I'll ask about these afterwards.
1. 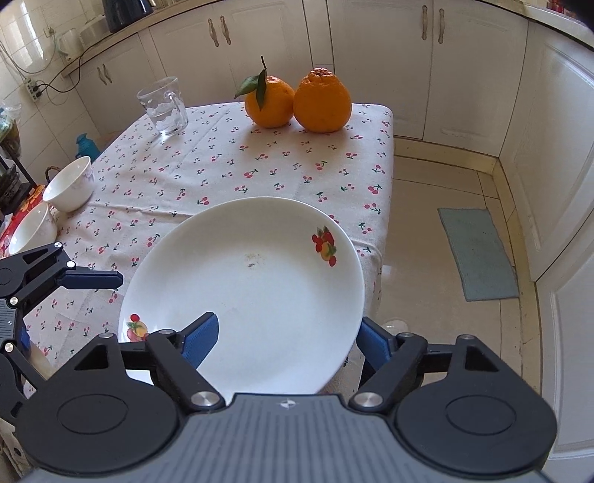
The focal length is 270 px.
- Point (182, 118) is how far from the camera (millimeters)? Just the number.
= 428
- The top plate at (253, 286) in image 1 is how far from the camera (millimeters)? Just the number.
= 200
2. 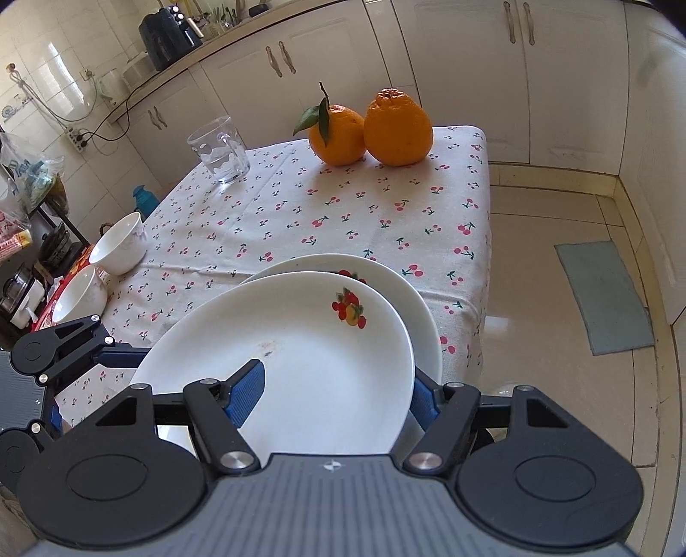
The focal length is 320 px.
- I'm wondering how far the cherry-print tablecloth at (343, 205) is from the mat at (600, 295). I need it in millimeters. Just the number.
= 814
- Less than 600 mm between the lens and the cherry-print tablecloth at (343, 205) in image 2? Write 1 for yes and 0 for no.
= 1
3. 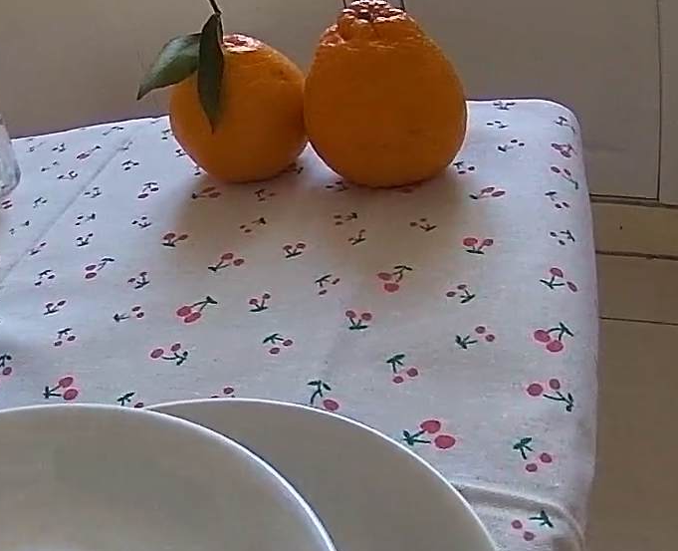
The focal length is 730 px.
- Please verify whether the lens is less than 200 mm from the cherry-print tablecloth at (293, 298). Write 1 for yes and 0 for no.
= 0
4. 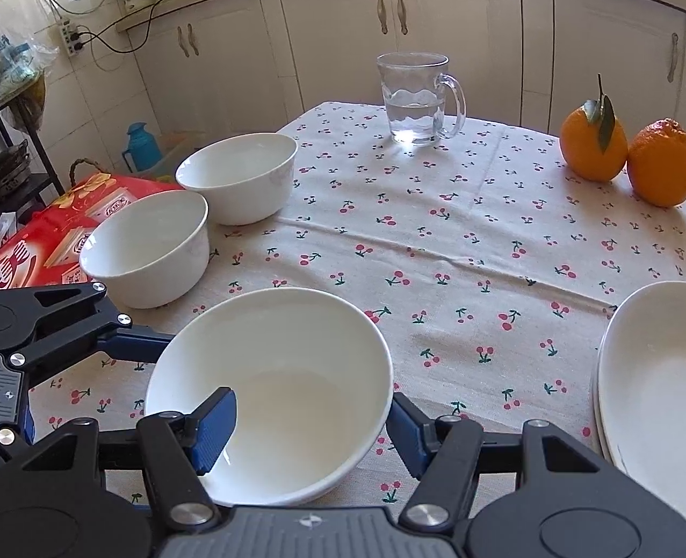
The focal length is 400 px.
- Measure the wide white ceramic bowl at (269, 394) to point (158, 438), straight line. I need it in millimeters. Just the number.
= 104
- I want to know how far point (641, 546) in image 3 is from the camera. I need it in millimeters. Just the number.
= 770
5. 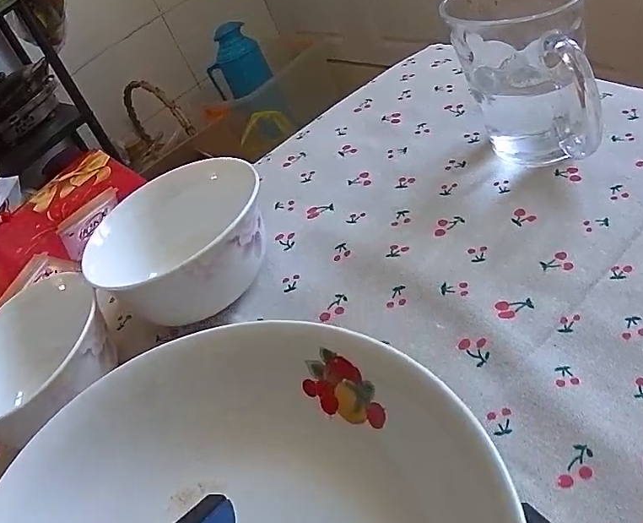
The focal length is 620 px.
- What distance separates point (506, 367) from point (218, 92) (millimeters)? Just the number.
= 1713
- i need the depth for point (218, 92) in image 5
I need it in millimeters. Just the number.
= 1828
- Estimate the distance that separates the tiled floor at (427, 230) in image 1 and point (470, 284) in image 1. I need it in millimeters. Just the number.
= 247
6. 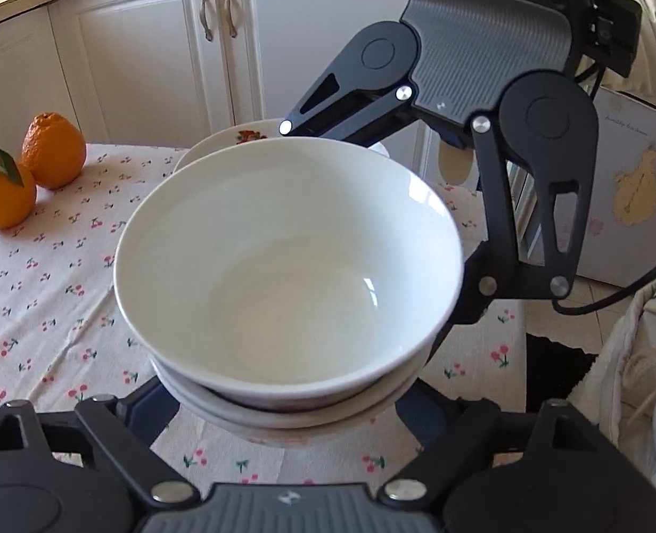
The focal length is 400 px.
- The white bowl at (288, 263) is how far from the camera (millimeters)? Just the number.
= 156
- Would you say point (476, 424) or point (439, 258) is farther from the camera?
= point (439, 258)
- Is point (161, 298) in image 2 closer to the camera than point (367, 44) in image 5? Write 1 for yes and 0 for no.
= 1
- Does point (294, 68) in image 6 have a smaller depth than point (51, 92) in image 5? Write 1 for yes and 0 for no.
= 1
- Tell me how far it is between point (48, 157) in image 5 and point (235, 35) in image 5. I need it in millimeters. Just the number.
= 577
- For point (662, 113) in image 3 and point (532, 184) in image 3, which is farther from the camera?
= point (662, 113) in image 3
